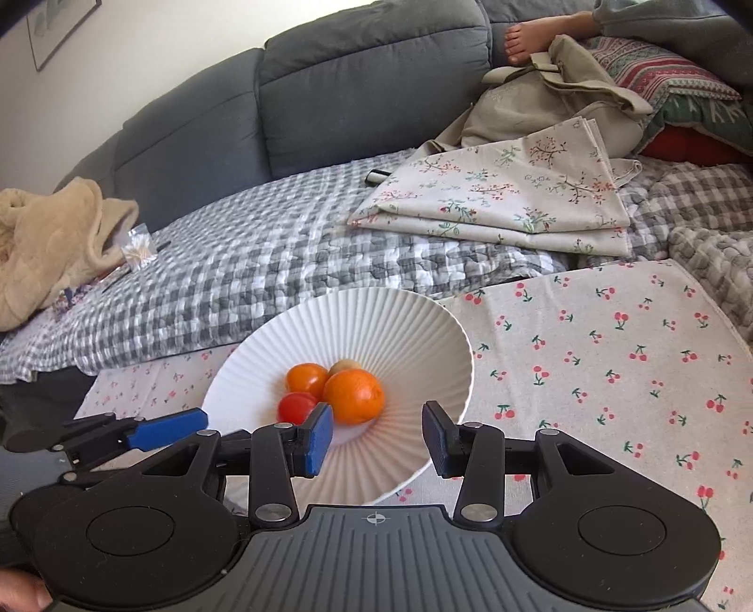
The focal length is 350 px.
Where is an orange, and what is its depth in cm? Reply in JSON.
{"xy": [354, 394], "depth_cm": 23.6}
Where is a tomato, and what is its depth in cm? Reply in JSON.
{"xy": [294, 406], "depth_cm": 24.3}
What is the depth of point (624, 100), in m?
0.30
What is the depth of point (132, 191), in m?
0.86
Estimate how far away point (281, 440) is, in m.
0.09
